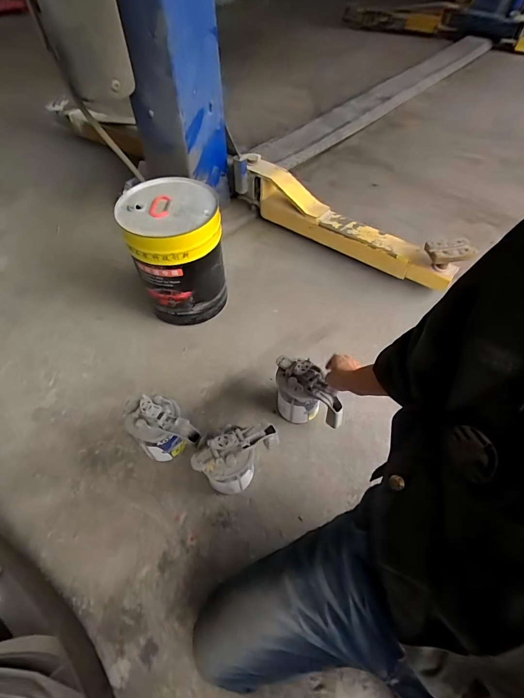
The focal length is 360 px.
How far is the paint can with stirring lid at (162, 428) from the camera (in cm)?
82.9
